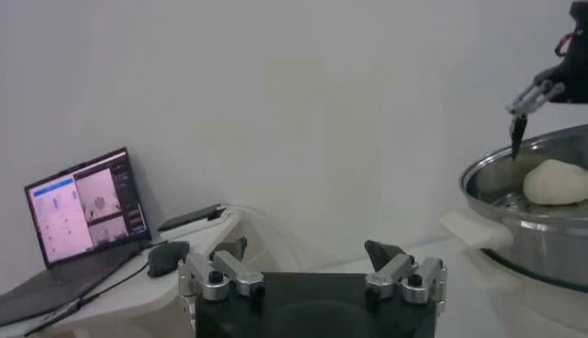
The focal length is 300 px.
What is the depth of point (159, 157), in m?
0.777
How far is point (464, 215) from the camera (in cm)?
36.6
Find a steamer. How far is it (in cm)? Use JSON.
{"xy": [533, 230], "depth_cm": 28.1}
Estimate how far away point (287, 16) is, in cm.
64.1
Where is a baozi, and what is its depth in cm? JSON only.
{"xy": [555, 181], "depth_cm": 39.8}
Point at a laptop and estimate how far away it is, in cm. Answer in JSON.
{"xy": [84, 207], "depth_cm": 79.6}
